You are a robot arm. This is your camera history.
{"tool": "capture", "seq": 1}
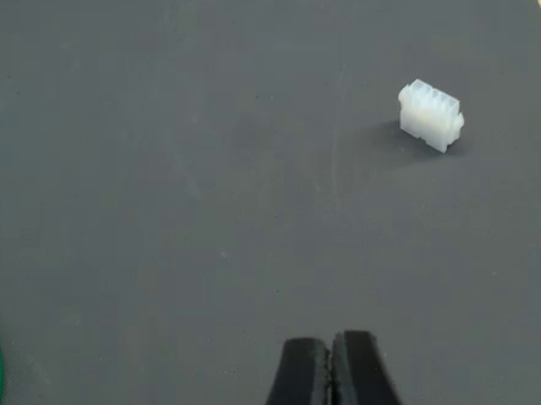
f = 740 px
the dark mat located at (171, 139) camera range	13.8 in
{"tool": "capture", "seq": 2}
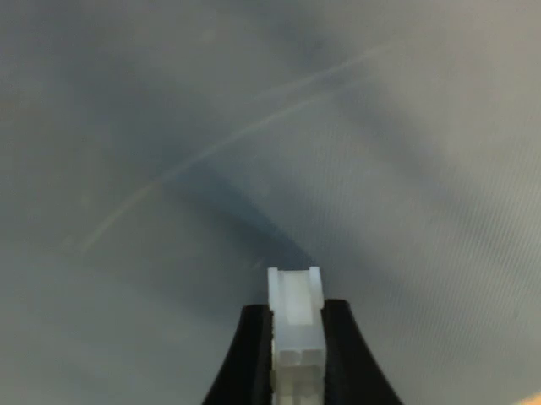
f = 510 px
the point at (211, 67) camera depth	3.9 in
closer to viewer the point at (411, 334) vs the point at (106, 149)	The point at (106, 149)
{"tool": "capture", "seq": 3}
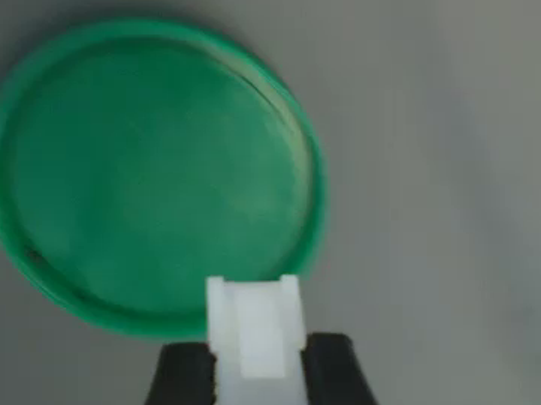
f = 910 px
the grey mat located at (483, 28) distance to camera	8.5 in
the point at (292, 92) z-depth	8.8 in
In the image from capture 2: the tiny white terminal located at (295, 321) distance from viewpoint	4.0 in
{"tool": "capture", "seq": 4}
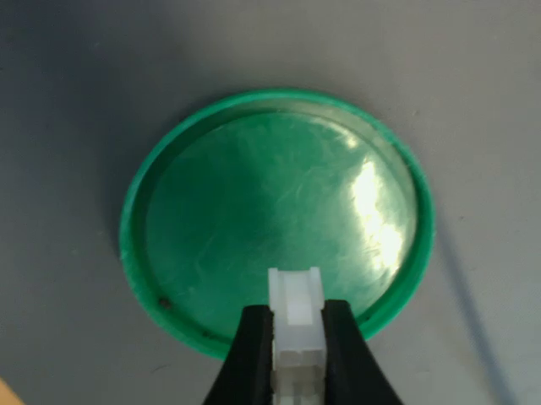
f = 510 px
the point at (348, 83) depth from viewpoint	5.2 in
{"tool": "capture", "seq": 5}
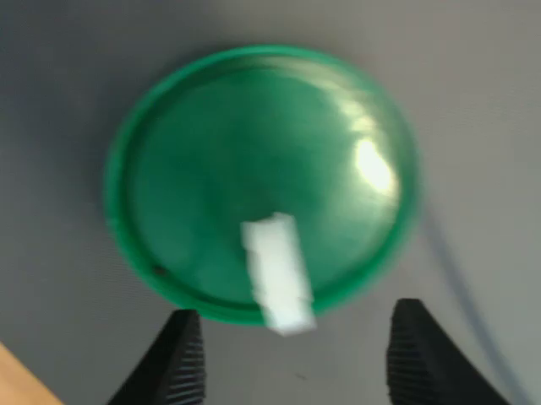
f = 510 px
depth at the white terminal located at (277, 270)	6.2 in
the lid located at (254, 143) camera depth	5.8 in
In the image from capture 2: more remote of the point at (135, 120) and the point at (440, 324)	The point at (440, 324)
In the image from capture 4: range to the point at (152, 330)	6.5 in
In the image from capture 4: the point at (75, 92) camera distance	5.1 in
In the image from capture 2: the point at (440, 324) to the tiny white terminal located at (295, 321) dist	1.8 in
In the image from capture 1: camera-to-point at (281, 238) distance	12.3 in
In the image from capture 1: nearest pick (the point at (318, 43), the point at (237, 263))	The point at (237, 263)
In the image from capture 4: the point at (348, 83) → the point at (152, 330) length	3.8 in
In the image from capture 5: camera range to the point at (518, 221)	6.3 in
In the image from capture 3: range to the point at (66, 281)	9.7 in
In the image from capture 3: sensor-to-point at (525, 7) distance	8.4 in
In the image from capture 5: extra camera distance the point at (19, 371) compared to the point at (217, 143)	1.5 in
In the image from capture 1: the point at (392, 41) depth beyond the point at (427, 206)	2.2 in
